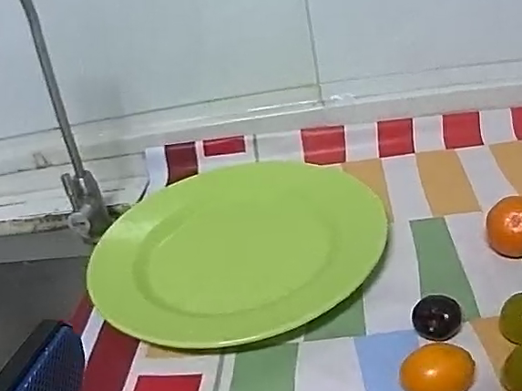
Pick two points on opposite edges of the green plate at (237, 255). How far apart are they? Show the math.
Physical size ≈ 21.3 cm
Opposite edges: (89, 292), (385, 218)
Apparent size = √((385 − 89)² + (292 − 218)²) = 305 px
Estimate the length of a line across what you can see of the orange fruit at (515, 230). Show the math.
Physical size ≈ 4.1 cm
Opposite edges: (515, 195), (515, 257)
Apparent size = 257 − 195 = 62 px
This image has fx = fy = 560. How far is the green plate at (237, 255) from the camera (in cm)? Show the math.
Distance from the camera = focal length × physical size ÷ apparent size = 560 × 21.3 ÷ 305 = 39.1 cm
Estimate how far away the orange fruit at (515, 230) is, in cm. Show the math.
Distance from the camera = focal length × physical size ÷ apparent size = 560 × 4.1 ÷ 62 = 37.0 cm
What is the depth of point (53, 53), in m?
0.511
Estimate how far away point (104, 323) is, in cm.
35.6
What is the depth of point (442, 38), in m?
0.515
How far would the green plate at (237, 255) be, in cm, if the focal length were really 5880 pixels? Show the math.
Distance from the camera = focal length × physical size ÷ apparent size = 5880 × 21.3 ÷ 305 = 410.6 cm
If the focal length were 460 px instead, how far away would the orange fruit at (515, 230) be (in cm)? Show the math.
Distance from the camera = focal length × physical size ÷ apparent size = 460 × 4.1 ÷ 62 = 30.4 cm
